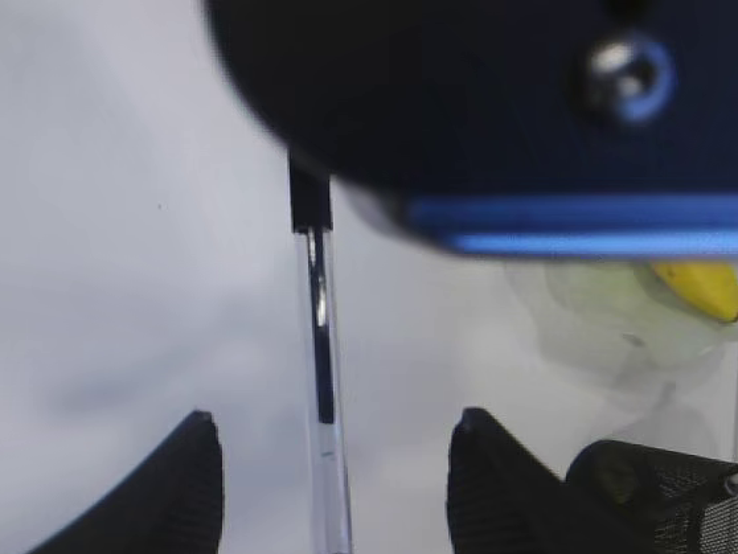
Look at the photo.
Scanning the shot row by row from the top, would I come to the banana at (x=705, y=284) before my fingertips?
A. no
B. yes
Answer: B
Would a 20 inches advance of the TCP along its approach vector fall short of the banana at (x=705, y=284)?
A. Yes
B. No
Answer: B
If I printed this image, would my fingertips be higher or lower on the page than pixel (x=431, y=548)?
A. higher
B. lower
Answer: A
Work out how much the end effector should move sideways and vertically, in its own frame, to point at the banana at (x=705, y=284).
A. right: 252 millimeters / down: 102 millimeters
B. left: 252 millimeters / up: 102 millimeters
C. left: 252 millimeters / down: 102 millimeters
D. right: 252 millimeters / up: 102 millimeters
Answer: A
